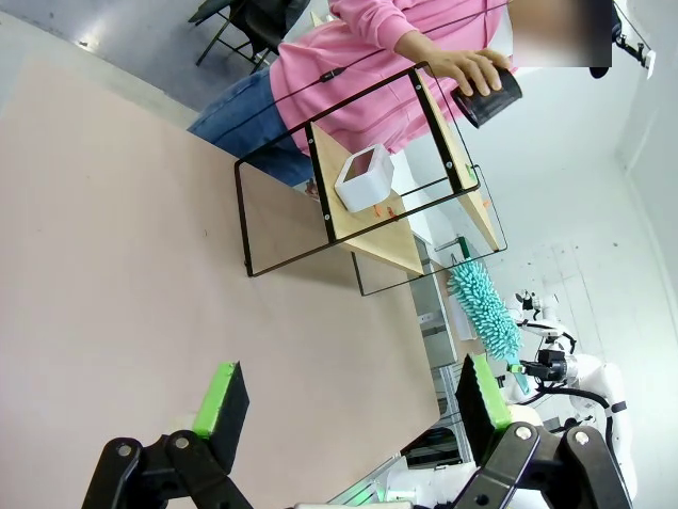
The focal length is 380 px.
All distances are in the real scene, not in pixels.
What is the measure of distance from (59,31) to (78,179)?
4.147 feet

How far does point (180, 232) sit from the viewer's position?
0.47m

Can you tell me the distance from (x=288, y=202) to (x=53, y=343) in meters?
0.54

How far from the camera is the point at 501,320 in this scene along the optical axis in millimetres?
857

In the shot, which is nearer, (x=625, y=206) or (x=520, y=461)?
(x=520, y=461)

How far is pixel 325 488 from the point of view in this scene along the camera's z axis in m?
0.52

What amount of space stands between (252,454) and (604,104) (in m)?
3.56

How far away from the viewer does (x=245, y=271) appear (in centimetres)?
55.7

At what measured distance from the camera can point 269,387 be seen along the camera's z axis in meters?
0.51

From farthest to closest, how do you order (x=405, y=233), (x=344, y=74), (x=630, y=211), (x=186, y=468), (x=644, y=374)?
(x=630, y=211) > (x=644, y=374) > (x=405, y=233) > (x=344, y=74) > (x=186, y=468)

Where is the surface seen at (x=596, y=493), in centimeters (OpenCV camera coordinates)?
(6.2, 5.6, 6.4)

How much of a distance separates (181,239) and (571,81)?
306.6cm

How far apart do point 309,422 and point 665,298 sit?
351.6 cm

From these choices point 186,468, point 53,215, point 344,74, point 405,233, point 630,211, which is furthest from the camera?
point 630,211

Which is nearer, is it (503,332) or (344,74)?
(344,74)

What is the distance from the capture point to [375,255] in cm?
60.7

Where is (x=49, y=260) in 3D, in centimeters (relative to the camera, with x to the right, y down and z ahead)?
(-27.0, 0.2, 28.8)

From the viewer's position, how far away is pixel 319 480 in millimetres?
516

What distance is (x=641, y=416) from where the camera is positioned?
235.0 cm

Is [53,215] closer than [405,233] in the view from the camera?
Yes

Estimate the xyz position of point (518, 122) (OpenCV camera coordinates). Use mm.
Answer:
(1449, -1091, 2778)

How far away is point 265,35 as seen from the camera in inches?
61.43

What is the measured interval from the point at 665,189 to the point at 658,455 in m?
2.31
